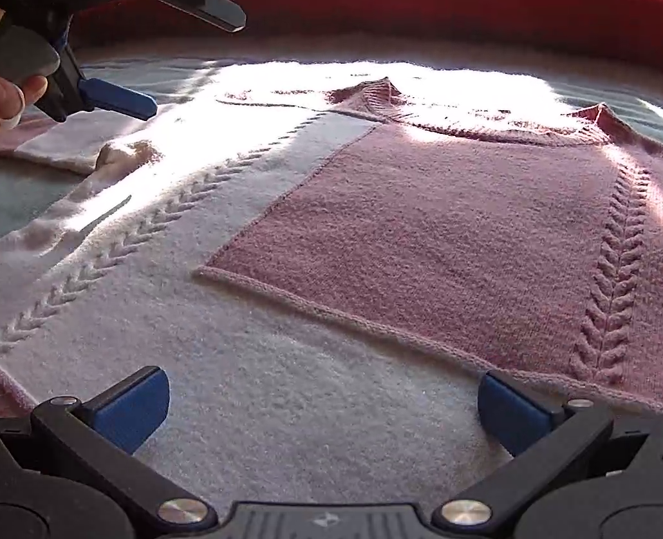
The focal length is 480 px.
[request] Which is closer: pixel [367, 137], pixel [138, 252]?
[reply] pixel [138, 252]
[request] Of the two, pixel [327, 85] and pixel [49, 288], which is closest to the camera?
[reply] pixel [49, 288]
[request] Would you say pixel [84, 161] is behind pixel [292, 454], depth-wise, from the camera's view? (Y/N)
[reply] Y
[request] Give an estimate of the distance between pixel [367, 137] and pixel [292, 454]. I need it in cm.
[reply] approximately 23.5cm
